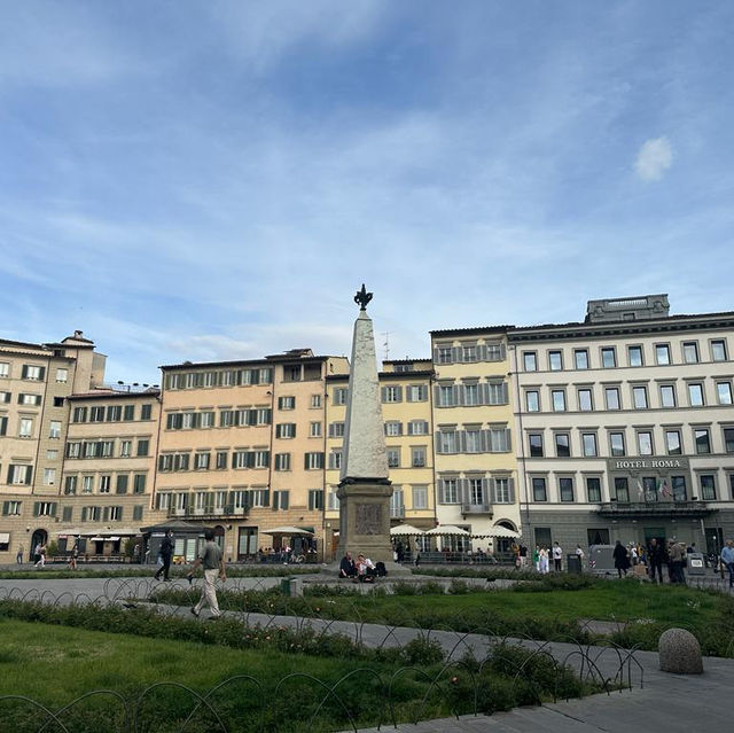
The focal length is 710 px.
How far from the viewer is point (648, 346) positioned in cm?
5234

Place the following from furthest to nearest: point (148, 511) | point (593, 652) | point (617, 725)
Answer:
1. point (148, 511)
2. point (593, 652)
3. point (617, 725)

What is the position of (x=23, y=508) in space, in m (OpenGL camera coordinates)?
(-27.74, -11.48, -57.56)

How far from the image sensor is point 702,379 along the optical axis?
50844mm

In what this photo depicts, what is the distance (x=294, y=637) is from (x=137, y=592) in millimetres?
10480

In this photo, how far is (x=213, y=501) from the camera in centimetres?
5678

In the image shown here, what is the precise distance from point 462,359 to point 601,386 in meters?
10.4

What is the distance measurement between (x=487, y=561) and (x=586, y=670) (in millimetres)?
34705

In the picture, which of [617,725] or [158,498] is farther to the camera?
[158,498]

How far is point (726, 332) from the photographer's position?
168 ft

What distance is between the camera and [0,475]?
57.7 meters

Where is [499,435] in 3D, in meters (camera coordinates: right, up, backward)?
(9.90, -5.14, -53.28)

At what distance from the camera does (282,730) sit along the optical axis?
6406mm

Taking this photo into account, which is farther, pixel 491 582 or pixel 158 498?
pixel 158 498

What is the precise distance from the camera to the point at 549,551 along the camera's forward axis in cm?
4884

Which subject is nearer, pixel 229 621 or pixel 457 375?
pixel 229 621

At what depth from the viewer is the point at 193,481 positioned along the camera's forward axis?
57.7m

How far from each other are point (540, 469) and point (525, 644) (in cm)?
4167

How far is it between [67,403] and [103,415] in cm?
383

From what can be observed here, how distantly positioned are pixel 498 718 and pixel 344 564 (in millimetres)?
17396

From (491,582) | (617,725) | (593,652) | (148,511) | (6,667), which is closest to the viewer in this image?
(617,725)

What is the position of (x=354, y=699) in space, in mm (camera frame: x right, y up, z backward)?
(-122, -3381, -7246)

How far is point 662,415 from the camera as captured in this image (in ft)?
167
